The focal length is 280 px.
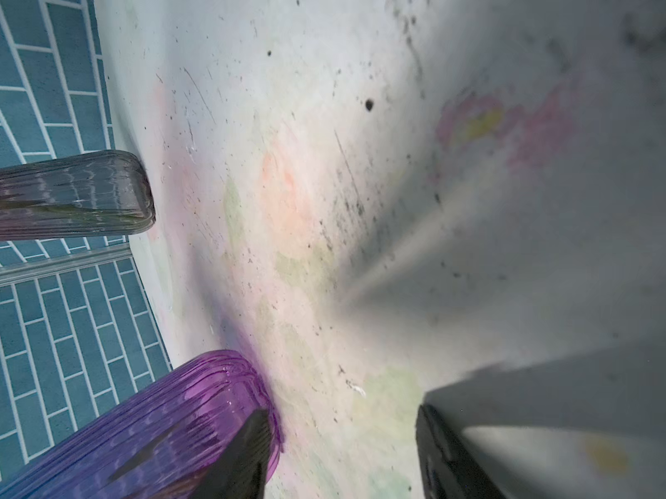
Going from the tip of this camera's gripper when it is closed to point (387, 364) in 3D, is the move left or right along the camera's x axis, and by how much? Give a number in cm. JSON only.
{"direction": "right", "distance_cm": 1.9}

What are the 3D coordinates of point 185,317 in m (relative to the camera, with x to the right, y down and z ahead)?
(-0.212, 0.093, 0.404)

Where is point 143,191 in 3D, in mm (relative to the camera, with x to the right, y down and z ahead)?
(-250, -71, 374)

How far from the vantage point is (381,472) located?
4.83 inches

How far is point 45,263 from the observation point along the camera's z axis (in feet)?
2.381

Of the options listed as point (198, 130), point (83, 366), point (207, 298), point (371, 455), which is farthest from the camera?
point (83, 366)

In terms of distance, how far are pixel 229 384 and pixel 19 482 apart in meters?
0.115

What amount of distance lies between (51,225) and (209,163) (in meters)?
0.293

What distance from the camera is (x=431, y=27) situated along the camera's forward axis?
0.067m

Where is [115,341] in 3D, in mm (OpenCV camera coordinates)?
(-574, 226, 737)

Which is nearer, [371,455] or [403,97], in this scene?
[403,97]

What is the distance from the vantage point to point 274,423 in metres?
0.207

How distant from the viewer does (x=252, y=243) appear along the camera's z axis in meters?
0.170

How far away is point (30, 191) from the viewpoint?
12.83 inches

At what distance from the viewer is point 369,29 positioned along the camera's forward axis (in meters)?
0.079

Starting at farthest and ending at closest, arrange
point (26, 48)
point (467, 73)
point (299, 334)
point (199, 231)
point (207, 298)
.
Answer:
point (26, 48), point (207, 298), point (199, 231), point (299, 334), point (467, 73)

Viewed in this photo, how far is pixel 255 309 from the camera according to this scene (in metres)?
0.191

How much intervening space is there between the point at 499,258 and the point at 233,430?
0.214 m

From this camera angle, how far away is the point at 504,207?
0.209ft

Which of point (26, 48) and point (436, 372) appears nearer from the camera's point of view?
point (436, 372)

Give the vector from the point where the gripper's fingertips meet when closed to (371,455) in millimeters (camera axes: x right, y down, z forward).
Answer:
(16, 34, 32)

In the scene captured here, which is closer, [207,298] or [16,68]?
[207,298]

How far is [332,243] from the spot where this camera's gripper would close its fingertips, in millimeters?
59

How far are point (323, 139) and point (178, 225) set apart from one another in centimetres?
26.3

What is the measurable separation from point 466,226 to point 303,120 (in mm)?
71

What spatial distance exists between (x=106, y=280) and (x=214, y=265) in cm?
75.8

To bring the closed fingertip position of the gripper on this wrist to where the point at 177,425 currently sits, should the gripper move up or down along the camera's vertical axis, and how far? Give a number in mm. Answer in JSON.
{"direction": "down", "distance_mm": 60}
